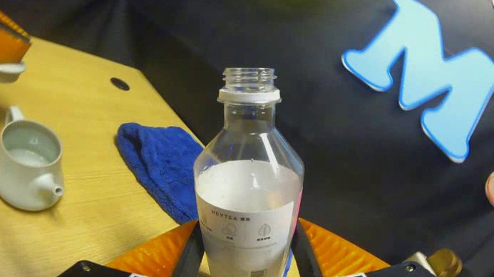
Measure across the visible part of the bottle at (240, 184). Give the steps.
True size ≈ 5.3 cm
Edges: (195, 184), (302, 184)
Size in the image = 302 − 195 = 107 px
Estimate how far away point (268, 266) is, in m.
0.113
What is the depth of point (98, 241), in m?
0.166
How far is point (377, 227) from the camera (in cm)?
39.2
